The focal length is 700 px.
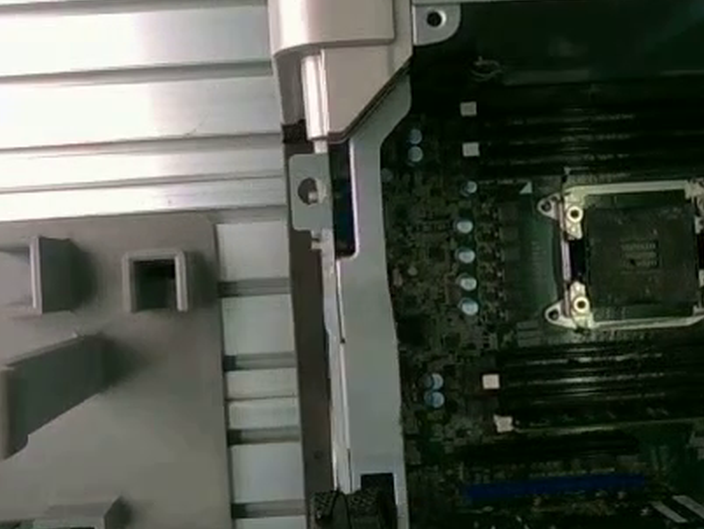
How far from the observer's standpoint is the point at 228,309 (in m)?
0.372

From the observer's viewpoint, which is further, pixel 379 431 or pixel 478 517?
pixel 478 517

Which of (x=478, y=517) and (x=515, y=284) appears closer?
(x=478, y=517)

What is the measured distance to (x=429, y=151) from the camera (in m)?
0.359

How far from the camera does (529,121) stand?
362 mm

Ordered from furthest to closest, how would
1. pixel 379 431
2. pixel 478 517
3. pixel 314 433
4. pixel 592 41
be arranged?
pixel 314 433 > pixel 478 517 > pixel 592 41 > pixel 379 431

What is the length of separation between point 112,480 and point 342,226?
22.4 centimetres

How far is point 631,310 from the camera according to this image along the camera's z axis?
1.202ft

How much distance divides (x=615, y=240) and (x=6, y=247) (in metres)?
0.307

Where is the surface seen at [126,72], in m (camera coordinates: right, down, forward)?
(-0.123, -0.105, 0.368)

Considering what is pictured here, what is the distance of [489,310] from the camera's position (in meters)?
0.362

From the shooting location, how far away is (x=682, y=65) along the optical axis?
35.3 cm

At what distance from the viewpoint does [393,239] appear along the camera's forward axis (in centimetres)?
35.8

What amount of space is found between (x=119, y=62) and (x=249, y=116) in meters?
0.077

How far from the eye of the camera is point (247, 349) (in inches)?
14.67

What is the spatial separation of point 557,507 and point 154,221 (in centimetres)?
24.5

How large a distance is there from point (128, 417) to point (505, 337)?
201 mm

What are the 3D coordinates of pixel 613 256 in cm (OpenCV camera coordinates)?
(13.4, -0.4, 36.5)

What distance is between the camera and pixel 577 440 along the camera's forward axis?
0.365 m

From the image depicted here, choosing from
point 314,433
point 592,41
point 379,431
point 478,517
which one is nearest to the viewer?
point 379,431

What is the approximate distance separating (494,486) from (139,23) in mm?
308

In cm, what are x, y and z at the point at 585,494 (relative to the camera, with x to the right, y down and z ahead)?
(11.3, 11.1, 34.6)

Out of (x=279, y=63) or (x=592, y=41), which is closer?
(x=279, y=63)
